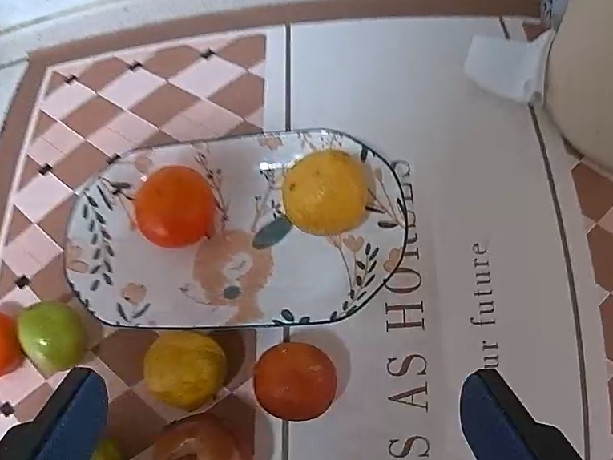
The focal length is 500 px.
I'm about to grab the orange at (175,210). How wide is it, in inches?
2.5 inches
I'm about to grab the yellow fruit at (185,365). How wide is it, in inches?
2.3 inches
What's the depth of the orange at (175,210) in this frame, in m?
0.359 meters
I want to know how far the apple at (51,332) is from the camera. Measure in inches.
13.8 inches
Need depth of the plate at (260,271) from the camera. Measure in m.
0.381 meters
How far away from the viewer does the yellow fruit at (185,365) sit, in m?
0.316 meters
